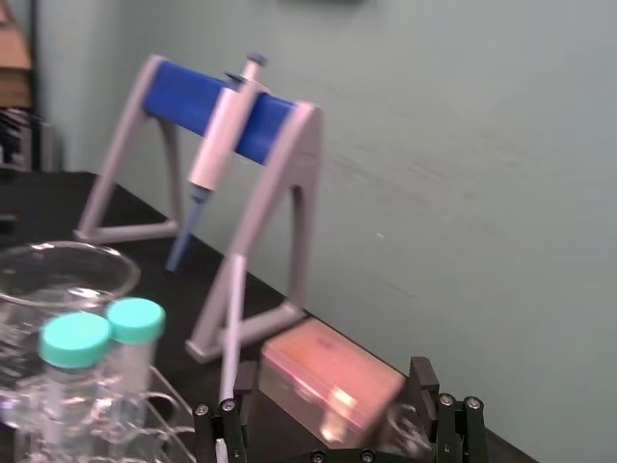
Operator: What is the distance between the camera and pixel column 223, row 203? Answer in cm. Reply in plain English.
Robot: Measured from the camera, pixel column 223, row 203 is 101.2 cm away.
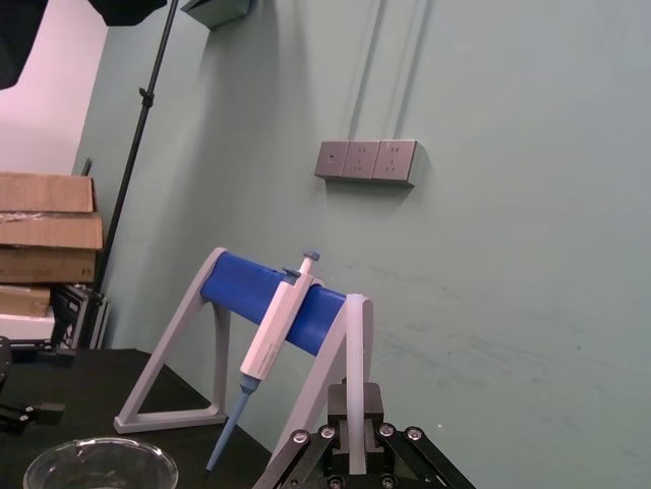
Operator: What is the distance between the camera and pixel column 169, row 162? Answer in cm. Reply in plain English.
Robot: Measured from the camera, pixel column 169, row 162 is 156.3 cm away.
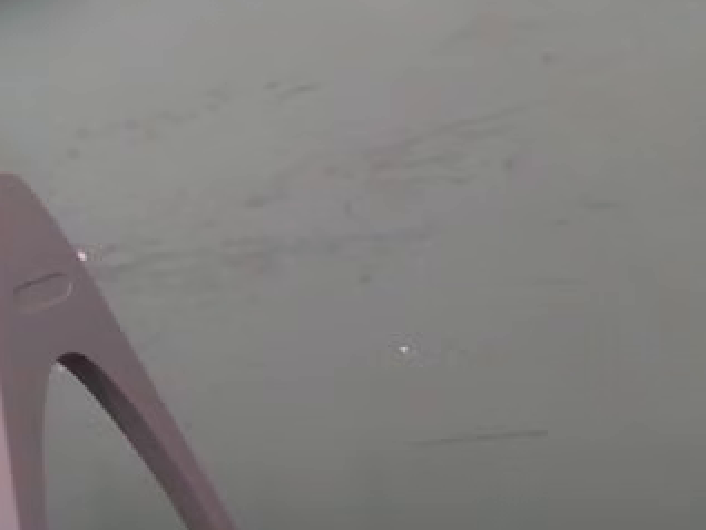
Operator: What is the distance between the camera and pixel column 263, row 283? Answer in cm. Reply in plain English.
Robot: Measured from the camera, pixel column 263, row 283 is 79.2 cm away.
